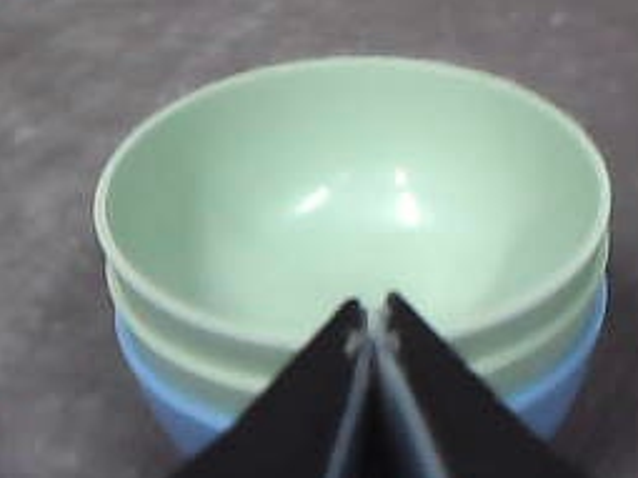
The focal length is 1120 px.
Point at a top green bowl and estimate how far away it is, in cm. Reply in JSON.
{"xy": [351, 191], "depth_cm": 36.2}
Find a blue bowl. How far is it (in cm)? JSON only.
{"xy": [556, 376], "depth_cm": 27.6}
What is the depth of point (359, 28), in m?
0.608
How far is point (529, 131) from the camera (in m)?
0.331
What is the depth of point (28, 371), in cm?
37.0
